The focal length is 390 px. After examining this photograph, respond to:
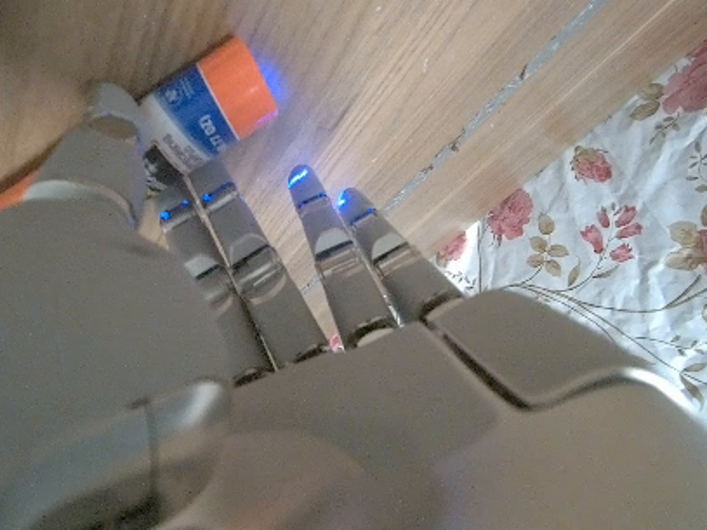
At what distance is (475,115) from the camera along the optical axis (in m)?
0.29

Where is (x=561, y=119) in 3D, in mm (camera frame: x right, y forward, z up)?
(191, 397, 126)

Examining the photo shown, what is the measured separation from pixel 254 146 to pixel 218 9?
2.60 inches

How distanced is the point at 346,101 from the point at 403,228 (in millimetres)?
231

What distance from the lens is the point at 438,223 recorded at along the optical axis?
47.0cm

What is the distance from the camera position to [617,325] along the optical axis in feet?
1.54

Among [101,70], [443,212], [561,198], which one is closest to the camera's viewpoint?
[101,70]

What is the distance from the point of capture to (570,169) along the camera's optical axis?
498 millimetres

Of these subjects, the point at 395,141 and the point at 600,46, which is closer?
the point at 395,141

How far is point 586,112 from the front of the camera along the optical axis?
417mm

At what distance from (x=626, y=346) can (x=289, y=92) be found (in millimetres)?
465

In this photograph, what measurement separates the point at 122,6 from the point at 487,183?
0.40m

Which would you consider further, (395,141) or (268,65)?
(395,141)

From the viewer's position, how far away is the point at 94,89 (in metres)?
0.11

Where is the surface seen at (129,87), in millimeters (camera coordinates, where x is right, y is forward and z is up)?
(-75, 121, 55)

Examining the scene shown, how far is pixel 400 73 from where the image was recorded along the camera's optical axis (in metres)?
0.20

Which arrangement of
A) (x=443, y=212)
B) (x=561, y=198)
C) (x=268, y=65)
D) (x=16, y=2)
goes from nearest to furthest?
(x=16, y=2), (x=268, y=65), (x=443, y=212), (x=561, y=198)

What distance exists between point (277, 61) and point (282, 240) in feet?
0.47

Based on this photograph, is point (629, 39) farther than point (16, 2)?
Yes

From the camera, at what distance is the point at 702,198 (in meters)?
0.42

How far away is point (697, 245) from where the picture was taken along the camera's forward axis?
42.7 cm

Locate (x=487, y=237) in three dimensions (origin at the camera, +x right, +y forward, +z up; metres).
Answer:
(0.178, 0.564, 0.035)

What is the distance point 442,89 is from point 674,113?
33.7 centimetres
